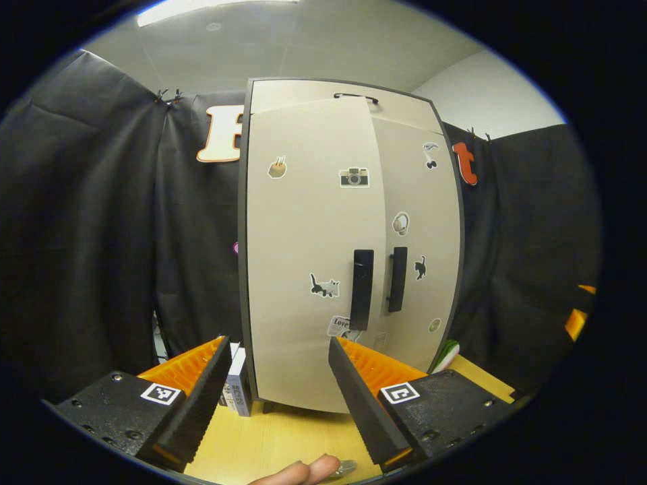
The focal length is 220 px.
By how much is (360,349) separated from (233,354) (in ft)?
1.768

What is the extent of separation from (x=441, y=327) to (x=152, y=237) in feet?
3.142

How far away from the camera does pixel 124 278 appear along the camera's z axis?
0.424m

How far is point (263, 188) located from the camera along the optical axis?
37.7 cm

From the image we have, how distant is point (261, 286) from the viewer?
38.3 cm

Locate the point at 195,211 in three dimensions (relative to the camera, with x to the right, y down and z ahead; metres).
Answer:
(-0.458, -0.134, 0.675)

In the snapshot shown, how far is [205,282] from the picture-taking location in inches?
27.74

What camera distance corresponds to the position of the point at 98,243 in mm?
327

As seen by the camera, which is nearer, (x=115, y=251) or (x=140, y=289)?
(x=115, y=251)

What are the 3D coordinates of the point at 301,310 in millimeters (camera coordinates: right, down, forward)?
(-37, 141, 377)

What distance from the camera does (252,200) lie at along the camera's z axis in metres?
0.379

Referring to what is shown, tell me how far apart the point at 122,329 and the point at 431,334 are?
34.30 inches

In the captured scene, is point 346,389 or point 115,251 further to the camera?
point 115,251

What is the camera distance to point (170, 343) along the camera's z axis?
2.008 ft

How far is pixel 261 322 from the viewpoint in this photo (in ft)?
1.269

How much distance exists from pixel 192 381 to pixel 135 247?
26.57 inches

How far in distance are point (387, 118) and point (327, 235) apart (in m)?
0.380

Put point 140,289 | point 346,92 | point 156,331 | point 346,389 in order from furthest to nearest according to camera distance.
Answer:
point 156,331 > point 140,289 > point 346,92 > point 346,389

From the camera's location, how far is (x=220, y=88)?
0.654 meters

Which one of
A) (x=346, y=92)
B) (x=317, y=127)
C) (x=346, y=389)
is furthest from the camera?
(x=346, y=92)

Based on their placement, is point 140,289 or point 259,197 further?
point 140,289

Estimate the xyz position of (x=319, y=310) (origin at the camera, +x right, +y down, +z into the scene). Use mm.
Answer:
(-3, 140, 372)

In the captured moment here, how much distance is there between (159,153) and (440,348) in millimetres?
1199
